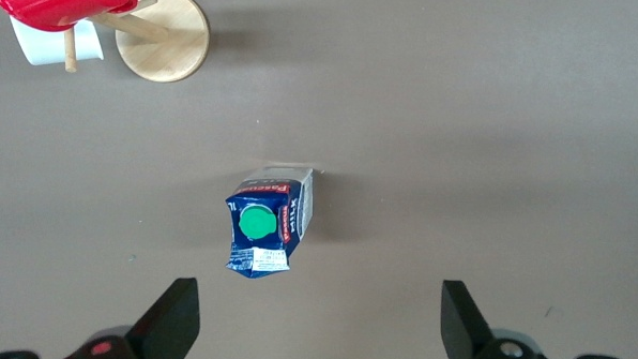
the green cap at [258, 223] lateral displacement:
3 inches left
depth of the green cap at [258, 223]:
16 inches
